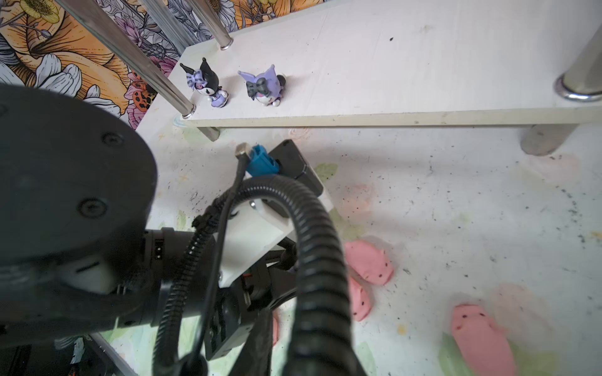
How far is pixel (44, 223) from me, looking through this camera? about 5.6 cm
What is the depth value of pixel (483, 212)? about 20.0 cm
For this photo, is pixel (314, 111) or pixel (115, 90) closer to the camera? pixel (314, 111)
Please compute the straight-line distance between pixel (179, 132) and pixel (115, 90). about 28.7 cm
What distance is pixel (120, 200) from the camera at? about 7.0 cm
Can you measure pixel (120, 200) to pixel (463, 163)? about 28.4 cm
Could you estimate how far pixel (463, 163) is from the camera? about 22.3 cm
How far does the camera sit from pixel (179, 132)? about 49.4 cm
